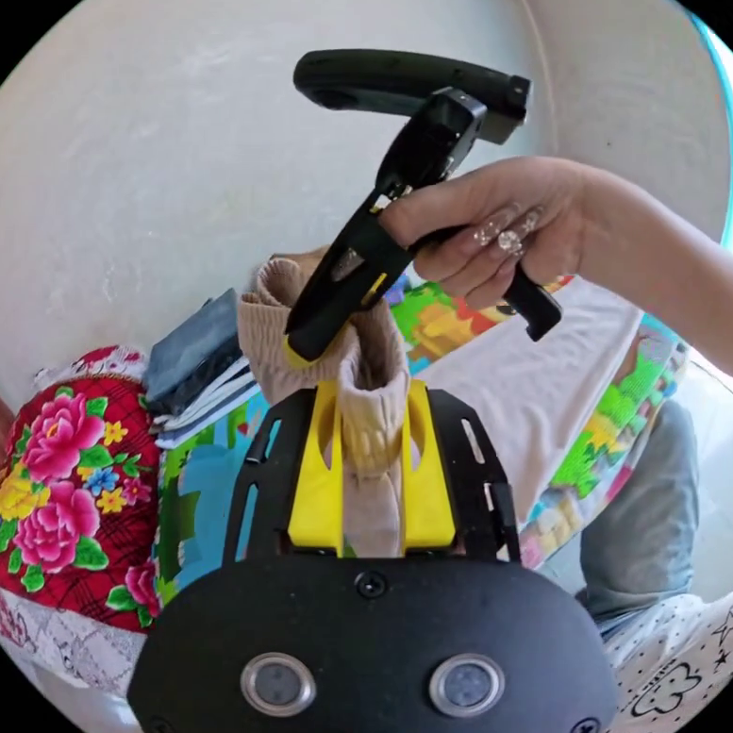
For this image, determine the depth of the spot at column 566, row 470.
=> Roughly 31.7 centimeters.
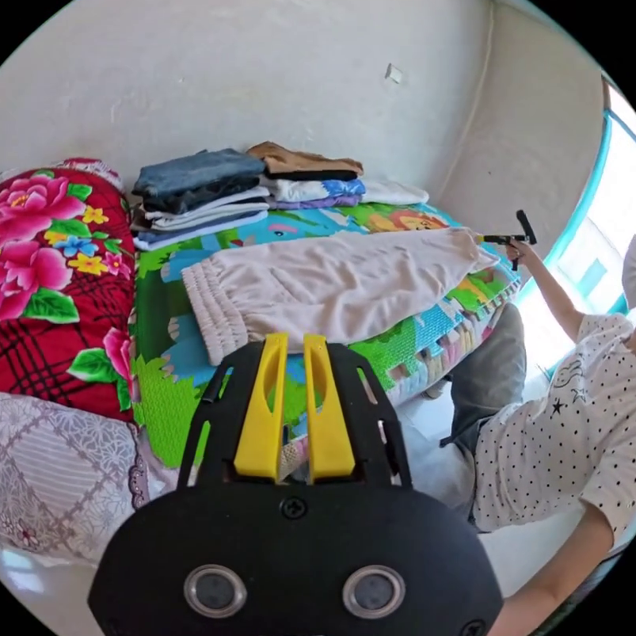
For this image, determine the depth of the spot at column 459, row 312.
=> Roughly 54.0 centimeters.
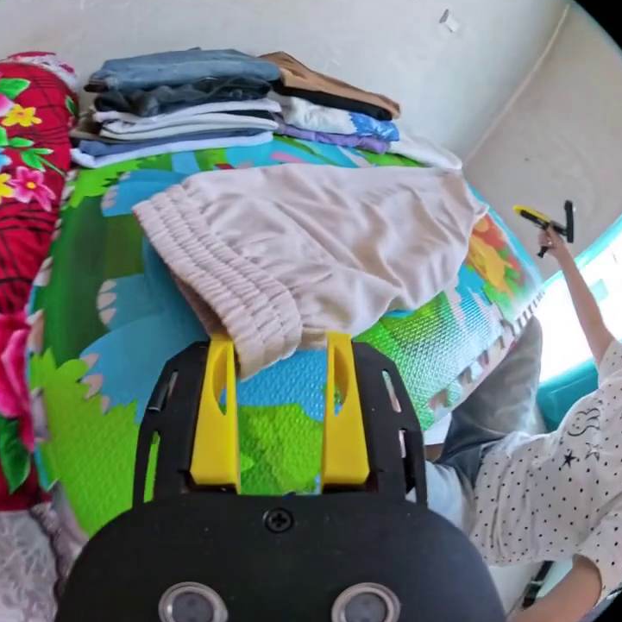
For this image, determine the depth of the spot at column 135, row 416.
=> Roughly 15.4 centimeters.
